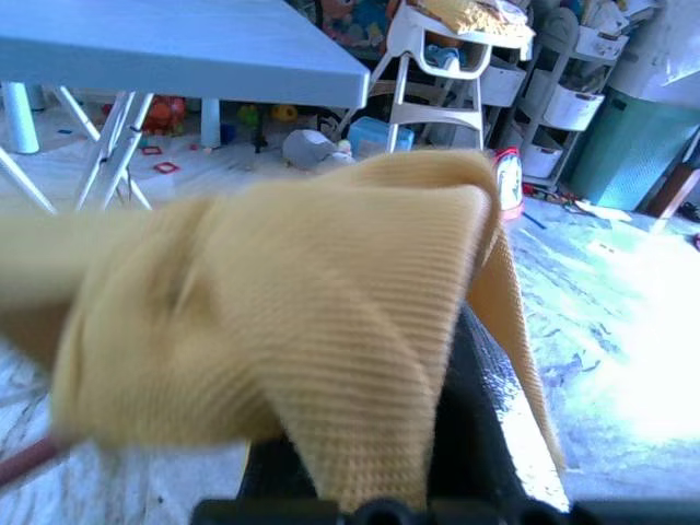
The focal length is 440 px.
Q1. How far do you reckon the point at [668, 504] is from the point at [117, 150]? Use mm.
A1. 800 millimetres

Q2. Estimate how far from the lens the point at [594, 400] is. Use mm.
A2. 1186 millimetres

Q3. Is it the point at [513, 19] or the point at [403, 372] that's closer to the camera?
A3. The point at [403, 372]

